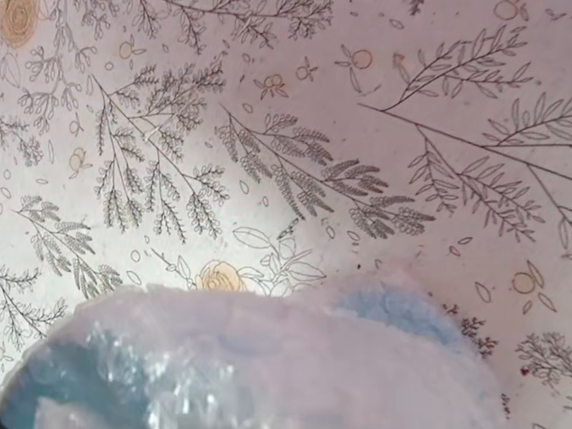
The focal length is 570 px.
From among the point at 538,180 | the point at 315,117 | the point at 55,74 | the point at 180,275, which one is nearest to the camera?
the point at 538,180

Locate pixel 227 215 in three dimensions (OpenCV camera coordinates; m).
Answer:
(-0.032, 0.000, 0.291)

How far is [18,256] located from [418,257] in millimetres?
243

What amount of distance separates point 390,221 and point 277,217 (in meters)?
0.052

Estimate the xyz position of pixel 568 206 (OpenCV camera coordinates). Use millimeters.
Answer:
(101, -3, 240)

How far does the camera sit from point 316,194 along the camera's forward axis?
10.79 inches

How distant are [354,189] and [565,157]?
0.078m

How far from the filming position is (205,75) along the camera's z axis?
29.7cm

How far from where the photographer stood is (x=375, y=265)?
0.867ft

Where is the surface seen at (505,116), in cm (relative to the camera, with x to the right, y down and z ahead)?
(8.2, -3.6, 24.8)

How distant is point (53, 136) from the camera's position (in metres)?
0.334

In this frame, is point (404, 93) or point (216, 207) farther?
point (216, 207)

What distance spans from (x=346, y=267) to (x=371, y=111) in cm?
6.6

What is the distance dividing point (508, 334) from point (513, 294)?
0.015m

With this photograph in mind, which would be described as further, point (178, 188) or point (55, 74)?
point (55, 74)

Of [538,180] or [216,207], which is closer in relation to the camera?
[538,180]

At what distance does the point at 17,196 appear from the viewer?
34.5 centimetres

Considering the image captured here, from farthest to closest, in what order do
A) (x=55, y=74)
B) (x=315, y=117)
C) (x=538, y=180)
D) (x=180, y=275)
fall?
(x=55, y=74)
(x=180, y=275)
(x=315, y=117)
(x=538, y=180)

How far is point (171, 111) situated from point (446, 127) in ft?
0.449

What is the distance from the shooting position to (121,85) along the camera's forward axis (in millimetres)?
316

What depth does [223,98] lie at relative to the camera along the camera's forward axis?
293 mm

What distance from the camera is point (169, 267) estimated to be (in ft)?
0.991

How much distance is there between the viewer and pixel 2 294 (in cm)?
34.7
